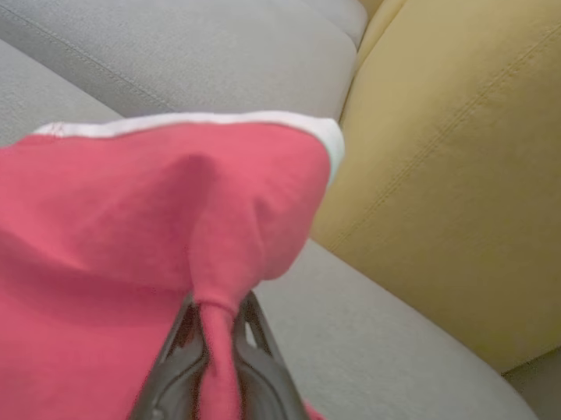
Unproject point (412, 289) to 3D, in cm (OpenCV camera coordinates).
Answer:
(14.8, 9.2, 45.8)

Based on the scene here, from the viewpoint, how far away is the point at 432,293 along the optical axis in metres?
0.455

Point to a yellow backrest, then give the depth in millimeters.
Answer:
(509, 153), 379 millimeters

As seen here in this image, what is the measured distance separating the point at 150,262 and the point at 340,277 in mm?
271

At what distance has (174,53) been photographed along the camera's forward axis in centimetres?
54.1

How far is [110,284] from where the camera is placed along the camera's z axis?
0.099m

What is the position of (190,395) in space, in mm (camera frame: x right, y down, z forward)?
(-16, 34, 66)

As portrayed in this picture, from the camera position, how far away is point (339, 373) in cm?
24.5

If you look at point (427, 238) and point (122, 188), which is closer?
point (122, 188)

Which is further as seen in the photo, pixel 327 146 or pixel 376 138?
pixel 376 138

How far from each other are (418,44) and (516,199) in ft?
1.234

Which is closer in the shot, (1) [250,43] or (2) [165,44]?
(2) [165,44]

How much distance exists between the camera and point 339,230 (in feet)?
1.578

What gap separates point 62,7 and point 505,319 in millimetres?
653

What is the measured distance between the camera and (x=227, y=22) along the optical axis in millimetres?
749

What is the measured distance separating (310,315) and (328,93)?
2.155ft

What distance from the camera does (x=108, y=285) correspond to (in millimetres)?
98

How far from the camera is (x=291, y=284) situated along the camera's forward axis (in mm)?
291
